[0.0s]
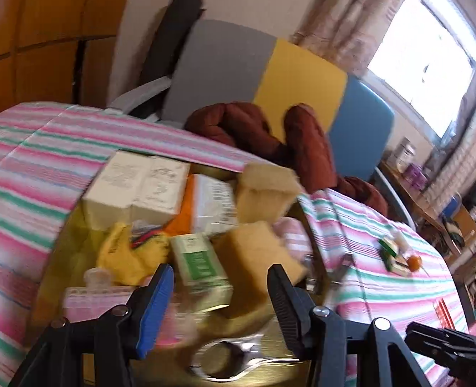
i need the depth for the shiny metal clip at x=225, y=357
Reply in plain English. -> Depth: 15.5 centimeters.
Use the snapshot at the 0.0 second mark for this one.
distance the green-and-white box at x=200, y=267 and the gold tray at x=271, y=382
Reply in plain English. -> Looks like 14.4 centimeters.
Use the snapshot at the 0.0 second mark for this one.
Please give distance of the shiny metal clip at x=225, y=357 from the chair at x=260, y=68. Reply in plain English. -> approx 98.6 centimeters
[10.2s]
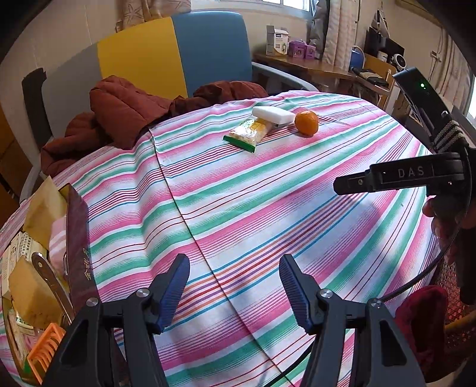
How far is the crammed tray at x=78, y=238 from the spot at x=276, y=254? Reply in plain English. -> Close to 23.7 centimeters.
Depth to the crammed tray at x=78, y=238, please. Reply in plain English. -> About 16.2 centimeters.
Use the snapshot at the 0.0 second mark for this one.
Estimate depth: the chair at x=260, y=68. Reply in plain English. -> It's 84.7 centimeters away.
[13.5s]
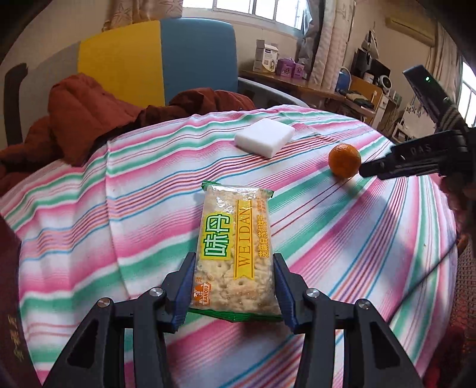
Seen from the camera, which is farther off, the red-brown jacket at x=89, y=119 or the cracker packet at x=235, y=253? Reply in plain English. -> Farther: the red-brown jacket
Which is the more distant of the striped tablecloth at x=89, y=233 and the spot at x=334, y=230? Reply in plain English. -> It would be the spot at x=334, y=230.
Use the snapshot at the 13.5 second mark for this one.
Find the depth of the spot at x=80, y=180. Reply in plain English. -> 18.5 centimeters, roughly.
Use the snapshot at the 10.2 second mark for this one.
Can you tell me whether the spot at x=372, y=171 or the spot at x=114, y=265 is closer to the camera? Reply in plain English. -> Going with the spot at x=372, y=171.
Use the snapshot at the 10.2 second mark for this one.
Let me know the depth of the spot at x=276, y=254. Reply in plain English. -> 18.5 centimeters.
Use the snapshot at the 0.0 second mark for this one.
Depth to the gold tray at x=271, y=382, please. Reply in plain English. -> The camera is 15.7 centimeters from the gold tray at x=271, y=382.
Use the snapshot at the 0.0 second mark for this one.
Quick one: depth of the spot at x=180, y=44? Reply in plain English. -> Roughly 84.7 centimeters from the viewpoint.
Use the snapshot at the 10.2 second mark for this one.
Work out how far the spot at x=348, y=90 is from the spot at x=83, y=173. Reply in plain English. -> Around 167.2 centimeters, point to point.
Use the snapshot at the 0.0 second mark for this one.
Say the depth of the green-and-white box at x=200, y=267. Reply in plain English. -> The camera is 16.6 centimeters from the green-and-white box at x=200, y=267.
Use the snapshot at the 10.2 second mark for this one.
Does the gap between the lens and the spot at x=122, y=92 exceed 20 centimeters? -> Yes.
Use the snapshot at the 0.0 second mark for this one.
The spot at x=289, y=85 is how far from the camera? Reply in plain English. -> 87.5 centimeters or so.
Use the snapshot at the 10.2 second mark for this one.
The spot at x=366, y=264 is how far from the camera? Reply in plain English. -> Roughly 16.8 centimeters from the viewpoint.
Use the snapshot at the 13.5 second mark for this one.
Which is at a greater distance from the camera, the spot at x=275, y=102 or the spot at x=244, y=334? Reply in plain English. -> Farther: the spot at x=275, y=102
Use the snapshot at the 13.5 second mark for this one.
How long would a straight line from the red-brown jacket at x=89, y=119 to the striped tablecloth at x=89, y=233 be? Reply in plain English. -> Estimated: 19.6 centimeters.
